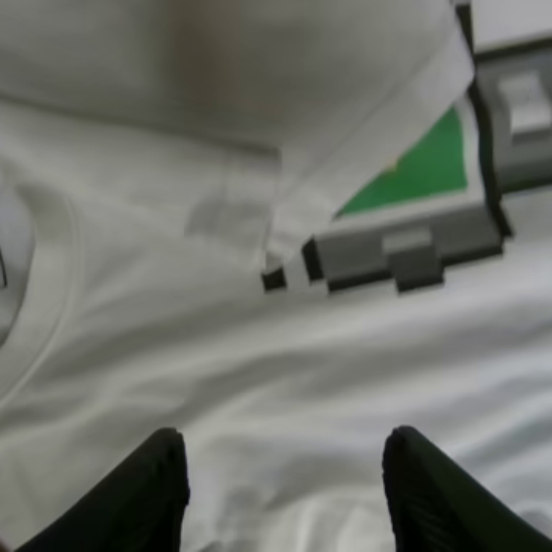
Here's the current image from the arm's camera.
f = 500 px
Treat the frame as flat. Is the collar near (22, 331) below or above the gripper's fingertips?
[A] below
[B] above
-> [B]
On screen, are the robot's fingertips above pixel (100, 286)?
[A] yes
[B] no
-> [B]
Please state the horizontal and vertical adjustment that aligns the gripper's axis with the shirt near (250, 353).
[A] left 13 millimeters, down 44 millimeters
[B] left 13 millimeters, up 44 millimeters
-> [A]
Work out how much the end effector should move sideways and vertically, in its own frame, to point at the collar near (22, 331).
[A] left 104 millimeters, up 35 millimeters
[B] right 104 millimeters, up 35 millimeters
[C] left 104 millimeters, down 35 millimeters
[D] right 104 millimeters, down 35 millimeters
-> [C]
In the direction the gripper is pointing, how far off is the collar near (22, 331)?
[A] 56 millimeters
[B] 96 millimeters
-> [B]
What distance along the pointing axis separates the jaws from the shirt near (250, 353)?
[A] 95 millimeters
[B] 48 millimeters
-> [A]
